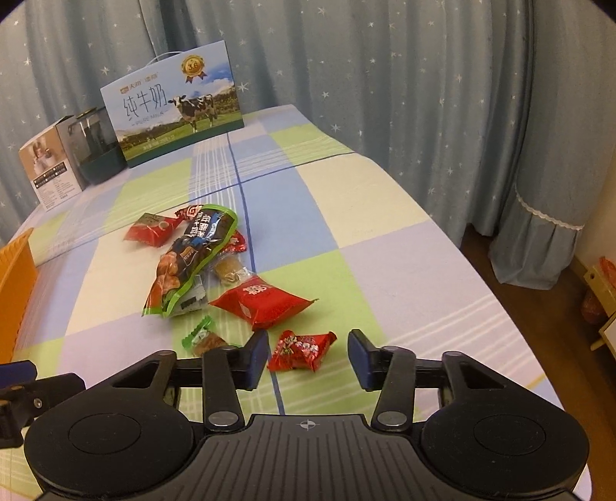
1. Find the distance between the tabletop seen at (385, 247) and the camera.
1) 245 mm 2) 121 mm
1
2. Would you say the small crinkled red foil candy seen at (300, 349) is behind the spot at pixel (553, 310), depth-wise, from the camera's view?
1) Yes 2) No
2
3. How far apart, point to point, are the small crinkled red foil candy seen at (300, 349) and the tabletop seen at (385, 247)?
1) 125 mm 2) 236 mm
1
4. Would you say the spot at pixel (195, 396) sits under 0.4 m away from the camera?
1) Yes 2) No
1
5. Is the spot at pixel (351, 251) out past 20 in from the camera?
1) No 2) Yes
1
